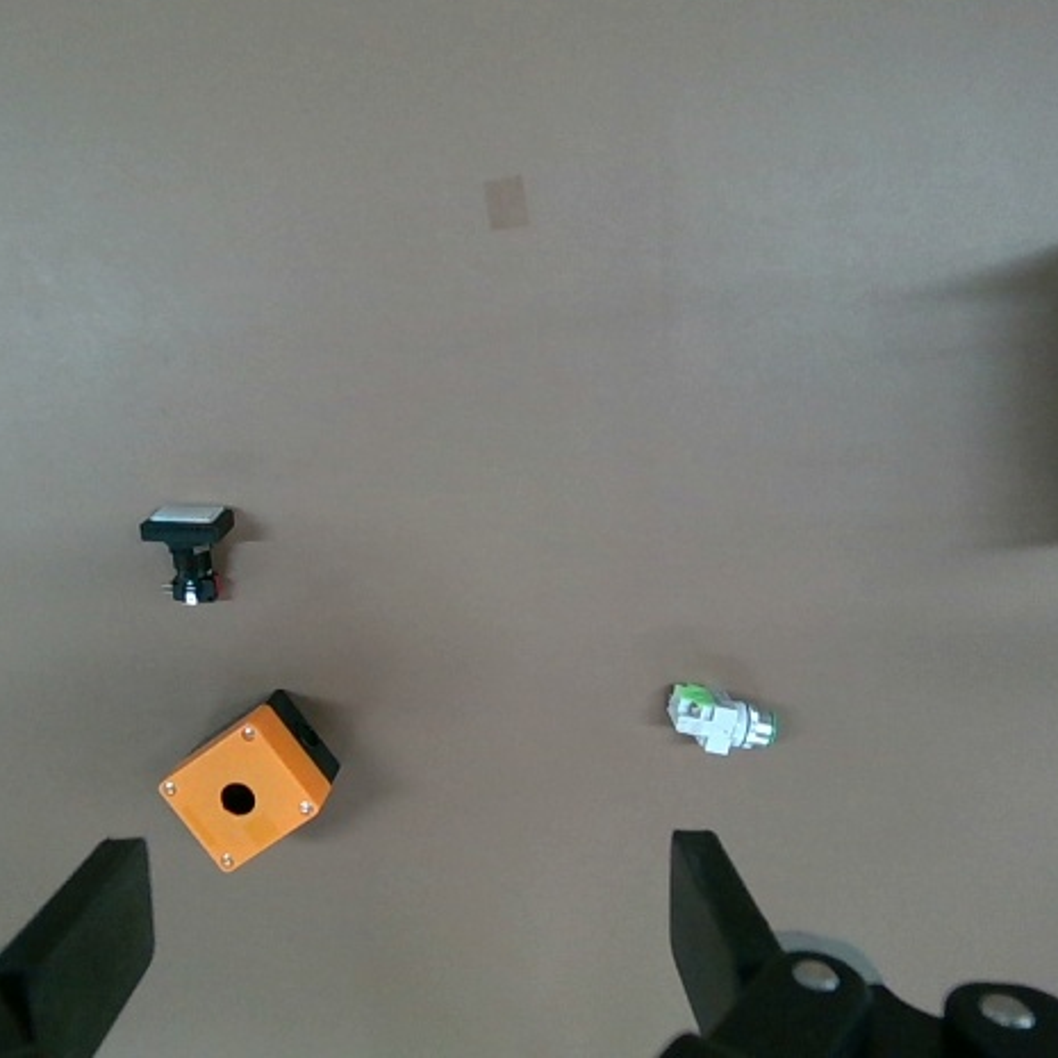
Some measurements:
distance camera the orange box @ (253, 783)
The depth is 21.0 inches.
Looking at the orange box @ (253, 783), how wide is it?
It's about 3.7 inches across.
